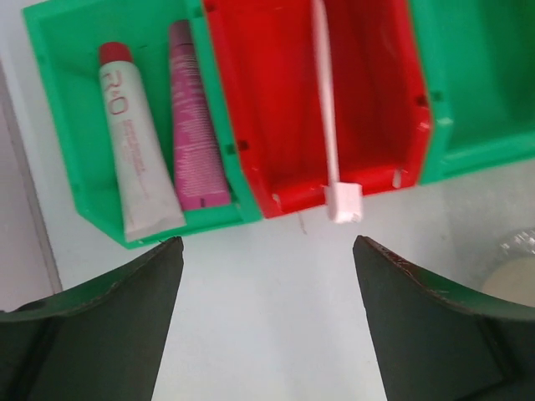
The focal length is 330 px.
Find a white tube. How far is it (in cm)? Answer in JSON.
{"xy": [133, 158], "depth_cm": 25.7}
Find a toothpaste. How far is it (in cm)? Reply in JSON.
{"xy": [196, 126], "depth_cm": 25.1}
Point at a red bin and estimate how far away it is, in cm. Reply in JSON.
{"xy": [267, 100], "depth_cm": 28.4}
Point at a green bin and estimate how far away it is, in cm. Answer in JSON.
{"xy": [63, 109], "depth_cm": 22.8}
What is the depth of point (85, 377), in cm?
7.3
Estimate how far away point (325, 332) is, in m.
0.30
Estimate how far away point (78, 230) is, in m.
0.32
